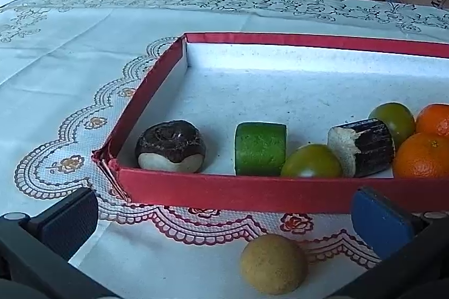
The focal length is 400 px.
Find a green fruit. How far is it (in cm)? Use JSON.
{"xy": [313, 160], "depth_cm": 20.9}
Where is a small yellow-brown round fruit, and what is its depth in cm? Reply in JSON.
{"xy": [272, 262], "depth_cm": 15.9}
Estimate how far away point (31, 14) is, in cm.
58.4
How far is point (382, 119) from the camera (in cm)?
24.6
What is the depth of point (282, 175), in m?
0.211
